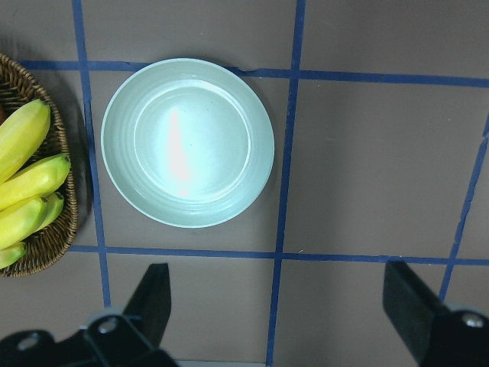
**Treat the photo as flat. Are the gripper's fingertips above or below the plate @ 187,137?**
below

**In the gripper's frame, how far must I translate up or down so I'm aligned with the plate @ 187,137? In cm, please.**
up 3.6 centimetres

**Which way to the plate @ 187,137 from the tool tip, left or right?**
left

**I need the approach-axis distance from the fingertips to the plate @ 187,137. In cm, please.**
27.4 centimetres

